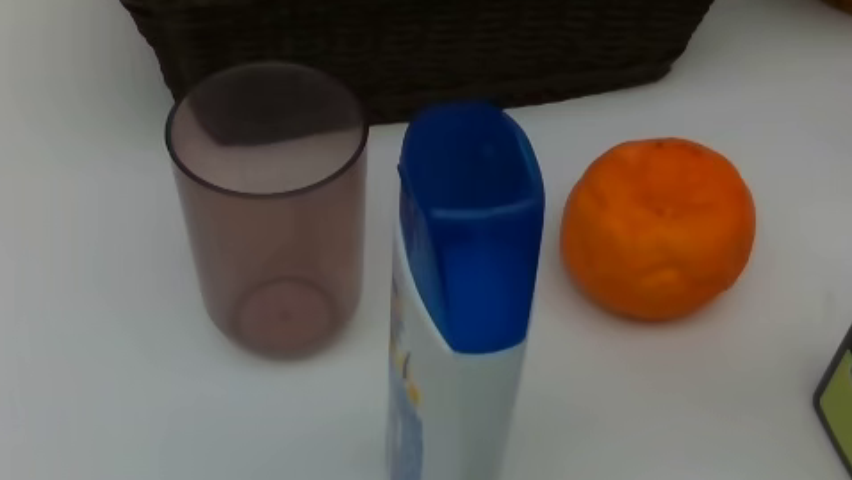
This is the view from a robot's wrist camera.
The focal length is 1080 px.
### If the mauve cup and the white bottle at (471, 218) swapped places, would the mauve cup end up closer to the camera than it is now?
yes

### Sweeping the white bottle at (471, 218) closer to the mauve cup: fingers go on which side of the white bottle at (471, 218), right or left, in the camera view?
right

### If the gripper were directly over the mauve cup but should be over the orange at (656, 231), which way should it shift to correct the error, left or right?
right

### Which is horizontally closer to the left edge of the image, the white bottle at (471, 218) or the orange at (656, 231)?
the white bottle

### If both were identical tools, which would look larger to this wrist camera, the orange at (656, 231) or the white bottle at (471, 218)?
the white bottle

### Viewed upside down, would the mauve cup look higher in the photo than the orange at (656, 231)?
no

